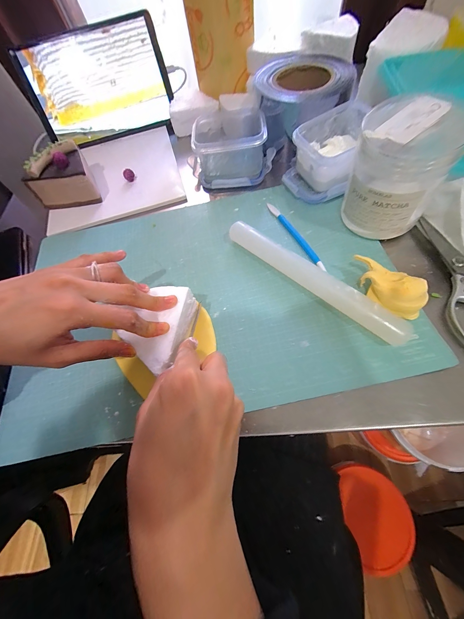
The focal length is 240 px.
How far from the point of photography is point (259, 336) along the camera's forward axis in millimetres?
259

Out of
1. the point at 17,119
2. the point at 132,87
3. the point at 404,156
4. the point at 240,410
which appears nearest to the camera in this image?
the point at 240,410

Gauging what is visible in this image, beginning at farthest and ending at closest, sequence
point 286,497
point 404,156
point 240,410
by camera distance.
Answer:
point 286,497, point 404,156, point 240,410

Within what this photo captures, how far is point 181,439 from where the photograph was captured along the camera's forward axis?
0.128 meters

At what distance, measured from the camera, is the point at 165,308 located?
0.733 feet

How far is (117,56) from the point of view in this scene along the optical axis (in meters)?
0.413

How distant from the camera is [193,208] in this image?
357 millimetres

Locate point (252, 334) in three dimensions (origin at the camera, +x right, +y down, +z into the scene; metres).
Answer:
(0.022, 0.027, 0.261)

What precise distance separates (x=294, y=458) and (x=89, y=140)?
0.624m

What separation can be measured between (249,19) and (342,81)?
18.2 centimetres

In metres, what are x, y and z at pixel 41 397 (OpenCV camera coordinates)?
(-0.200, 0.093, 0.253)

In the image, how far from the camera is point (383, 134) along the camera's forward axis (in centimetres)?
21.3

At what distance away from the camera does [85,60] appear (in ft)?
1.335

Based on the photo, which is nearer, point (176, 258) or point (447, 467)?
point (176, 258)

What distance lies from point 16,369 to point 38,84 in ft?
1.561

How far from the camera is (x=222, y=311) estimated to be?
27.7 centimetres

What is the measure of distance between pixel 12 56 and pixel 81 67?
3.82 inches

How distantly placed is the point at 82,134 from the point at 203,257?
37.0 cm

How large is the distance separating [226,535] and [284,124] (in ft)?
1.528

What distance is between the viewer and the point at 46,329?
0.538 ft

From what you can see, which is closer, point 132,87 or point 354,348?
point 354,348

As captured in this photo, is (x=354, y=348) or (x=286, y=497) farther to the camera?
(x=286, y=497)

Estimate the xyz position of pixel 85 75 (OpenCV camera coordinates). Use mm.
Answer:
(-251, -402, 417)
